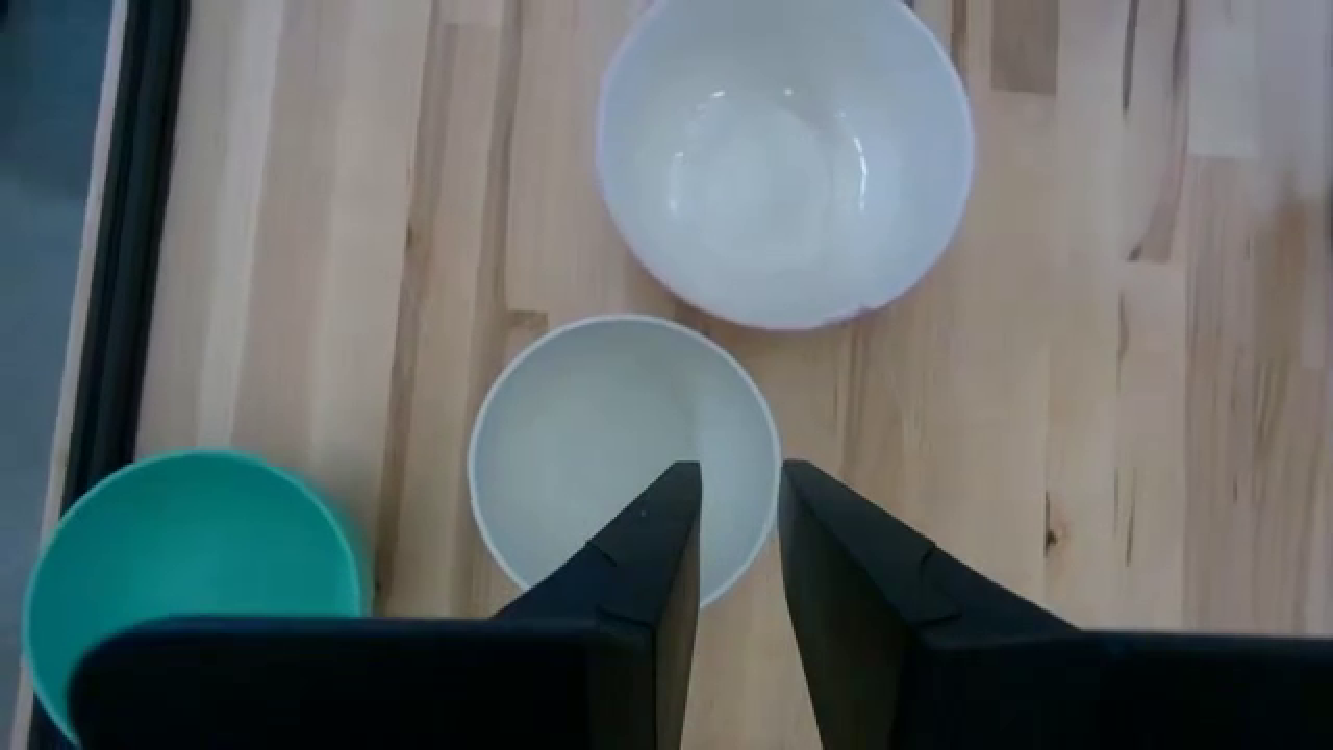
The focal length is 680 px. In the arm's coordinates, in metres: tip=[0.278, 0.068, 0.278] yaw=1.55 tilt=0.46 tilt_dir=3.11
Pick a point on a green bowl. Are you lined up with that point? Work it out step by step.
Green bowl: at (200, 534)
Spot straight below the gripper: (690, 469)
Gap right in the picture ≈ -0.267 m
Gap up in the picture ≈ -0.035 m
Picture right, in the arm's axes = (cos(yaw), sin(yaw)) = (cos(1.55), sin(1.55)) = (0.021, 1.000)
Picture up, in the arm's axes = (-sin(yaw), cos(yaw)) = (-1.000, 0.021)
Move = gap right × picture right + gap up × picture up = -0.267 × (0.021, 1.000) + (-0.035) × (-1.000, 0.021) = (0.029, -0.268) m
Target = tip + move = (0.278, 0.068) + (0.029, -0.268) = (0.307, -0.200) m
Distance to move = √(0.029² + (-0.268)²) = 0.270 m
Lined up (within 0.02 m)? 0.270 ≥ 0.02, so no
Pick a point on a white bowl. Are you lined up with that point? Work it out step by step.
White bowl: at (784, 121)
Spot straight below the gripper: (690, 469)
Gap right in the picture ≈ 0.058 m
Gap up in the picture ≈ 0.209 m
Picture right, in the arm's axes = (cos(yaw), sin(yaw)) = (cos(1.55), sin(1.55)) = (0.021, 1.000)
Picture up, in the arm's axes = (-sin(yaw), cos(yaw)) = (-1.000, 0.021)
Move = gap right × picture right + gap up × picture up = 0.058 × (0.021, 1.000) + 0.209 × (-1.000, 0.021) = (-0.208, 0.062) m
Target = tip + move = (0.278, 0.068) + (-0.208, 0.062) = (0.070, 0.130) m
Distance to move = √((-0.208)² + 0.062²) = 0.217 m
Lined up (within 0.02 m)? 0.217 ≥ 0.02, so no
